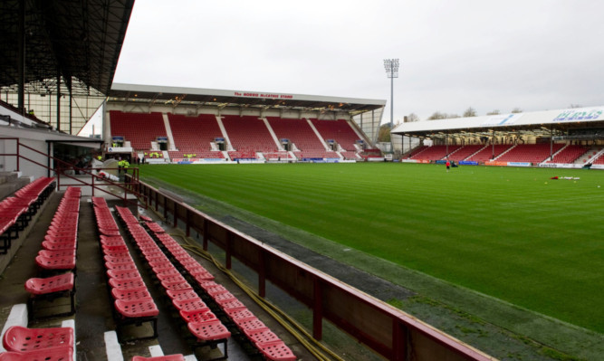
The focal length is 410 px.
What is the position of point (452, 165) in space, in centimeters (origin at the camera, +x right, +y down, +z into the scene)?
(1791, -183, 4881)

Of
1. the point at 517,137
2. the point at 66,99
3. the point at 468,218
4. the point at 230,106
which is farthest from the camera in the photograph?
the point at 230,106

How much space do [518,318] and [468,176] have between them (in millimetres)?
27779

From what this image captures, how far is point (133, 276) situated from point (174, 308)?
29.9 inches

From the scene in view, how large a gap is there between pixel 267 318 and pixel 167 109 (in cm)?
6800

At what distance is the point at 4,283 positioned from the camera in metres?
5.21

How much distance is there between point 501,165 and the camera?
53.1 meters

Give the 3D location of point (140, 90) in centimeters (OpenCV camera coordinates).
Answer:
(-2159, -1201, 5488)

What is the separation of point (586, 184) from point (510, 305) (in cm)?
2429

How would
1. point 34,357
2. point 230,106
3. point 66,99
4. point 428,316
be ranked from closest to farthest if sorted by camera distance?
point 34,357, point 428,316, point 66,99, point 230,106

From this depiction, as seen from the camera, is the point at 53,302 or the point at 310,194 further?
the point at 310,194

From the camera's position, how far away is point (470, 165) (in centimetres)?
5612

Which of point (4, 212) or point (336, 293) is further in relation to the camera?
point (4, 212)

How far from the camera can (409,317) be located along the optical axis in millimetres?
3785

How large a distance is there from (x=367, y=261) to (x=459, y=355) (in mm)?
5464

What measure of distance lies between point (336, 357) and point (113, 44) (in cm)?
2524

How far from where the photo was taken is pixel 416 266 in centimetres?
821

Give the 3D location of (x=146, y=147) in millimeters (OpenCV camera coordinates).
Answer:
(-22267, -4790, 58562)

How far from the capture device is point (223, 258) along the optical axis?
879 cm

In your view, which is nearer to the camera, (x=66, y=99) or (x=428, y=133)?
(x=66, y=99)

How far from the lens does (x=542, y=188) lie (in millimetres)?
22750

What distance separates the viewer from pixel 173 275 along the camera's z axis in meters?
5.91

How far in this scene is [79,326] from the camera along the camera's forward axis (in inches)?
187
